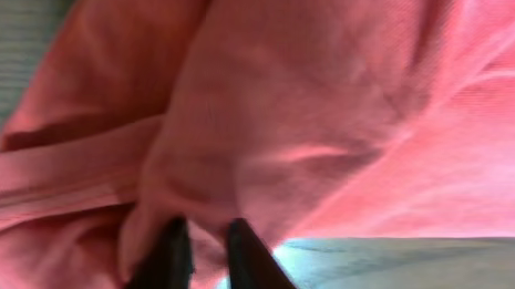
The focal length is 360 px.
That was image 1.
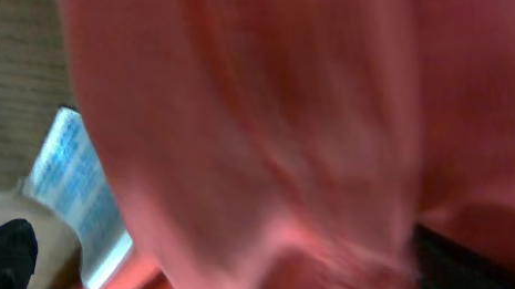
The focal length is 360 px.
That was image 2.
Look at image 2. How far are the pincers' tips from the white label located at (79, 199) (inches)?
About 1.5 in.
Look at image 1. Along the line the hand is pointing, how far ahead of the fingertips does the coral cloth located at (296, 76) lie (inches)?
About 0.7 in.
